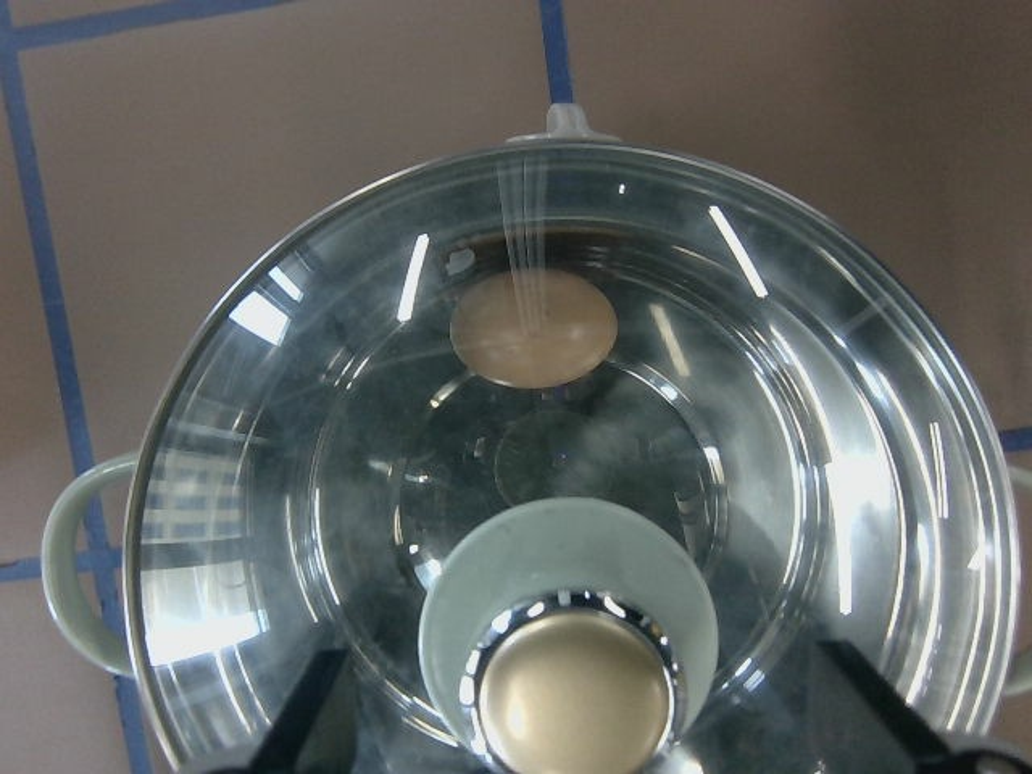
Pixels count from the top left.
gripper aperture needed for the tan egg at x=532, y=329? [metres] A rough figure will do.
~0.06 m.
Which has the larger distance to the camera, the tan egg at x=532, y=329 or the round beige knob at x=574, y=689?
The tan egg.
Next, the distance between the tan egg at x=532, y=329 and the round beige knob at x=574, y=689. [metres] A rough figure will do.
~0.14 m.
